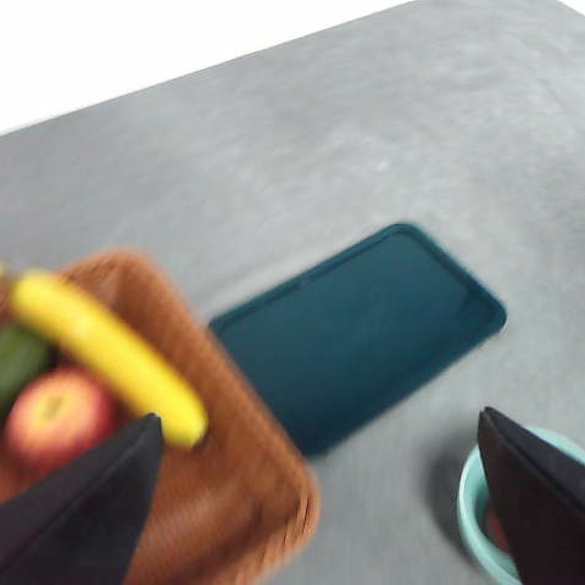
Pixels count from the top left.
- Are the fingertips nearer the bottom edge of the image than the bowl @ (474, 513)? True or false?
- False.
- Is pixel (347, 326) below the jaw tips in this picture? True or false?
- False.
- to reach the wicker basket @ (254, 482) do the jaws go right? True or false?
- false
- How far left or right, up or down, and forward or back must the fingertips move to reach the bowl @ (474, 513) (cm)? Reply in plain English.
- 11.7 cm right, 24.1 cm down and 24.0 cm forward to reach the bowl.
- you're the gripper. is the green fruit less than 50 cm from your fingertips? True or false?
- true
